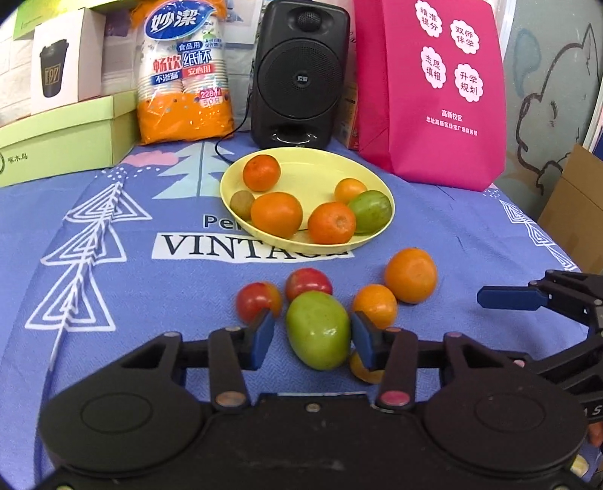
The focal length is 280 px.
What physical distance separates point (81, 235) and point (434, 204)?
1.298 feet

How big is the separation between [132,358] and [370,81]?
0.412 meters

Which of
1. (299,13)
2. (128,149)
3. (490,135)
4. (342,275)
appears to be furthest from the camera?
(490,135)

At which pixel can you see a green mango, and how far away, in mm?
(319, 330), 137 mm

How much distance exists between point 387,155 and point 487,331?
9.78 inches

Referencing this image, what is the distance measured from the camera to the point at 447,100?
370 mm

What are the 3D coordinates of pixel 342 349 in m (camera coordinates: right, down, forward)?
(0.016, 0.052, 0.138)

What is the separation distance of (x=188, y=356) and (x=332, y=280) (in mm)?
147

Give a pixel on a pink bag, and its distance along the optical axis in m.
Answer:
(433,87), 0.351 m

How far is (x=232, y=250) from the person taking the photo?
0.226 m

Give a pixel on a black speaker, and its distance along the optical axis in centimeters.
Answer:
[300,72], 32.7 centimeters

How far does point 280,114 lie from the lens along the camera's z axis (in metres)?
0.360

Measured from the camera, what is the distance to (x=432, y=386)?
0.151 metres

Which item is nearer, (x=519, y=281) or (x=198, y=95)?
(x=519, y=281)

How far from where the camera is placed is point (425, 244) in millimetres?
279

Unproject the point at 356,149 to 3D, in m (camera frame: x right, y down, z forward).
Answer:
(0.073, -0.161, 0.430)

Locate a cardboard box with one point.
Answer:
(577, 211)

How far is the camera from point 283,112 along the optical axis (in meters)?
0.358

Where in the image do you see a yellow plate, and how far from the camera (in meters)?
(319,168), 0.357 meters

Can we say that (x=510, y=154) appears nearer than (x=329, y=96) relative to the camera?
No

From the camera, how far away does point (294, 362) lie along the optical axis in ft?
0.522

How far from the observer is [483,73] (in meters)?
0.368
